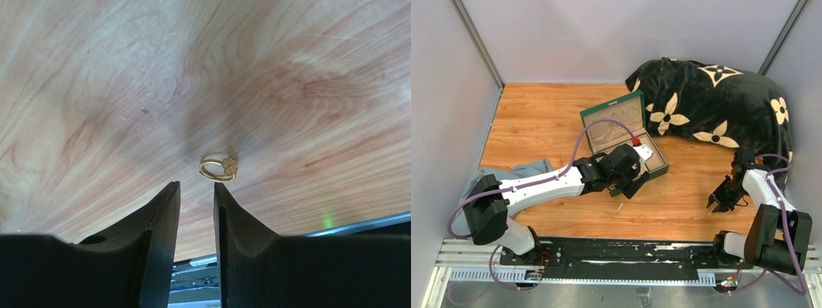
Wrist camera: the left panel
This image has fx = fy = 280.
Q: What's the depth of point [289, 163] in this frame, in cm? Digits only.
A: 14.7
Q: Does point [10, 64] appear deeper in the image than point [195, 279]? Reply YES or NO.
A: NO
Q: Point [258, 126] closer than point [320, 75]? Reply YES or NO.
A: NO
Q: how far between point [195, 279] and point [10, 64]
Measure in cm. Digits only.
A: 30.2
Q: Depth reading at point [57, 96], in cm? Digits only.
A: 13.3
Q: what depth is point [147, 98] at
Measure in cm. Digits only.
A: 12.6
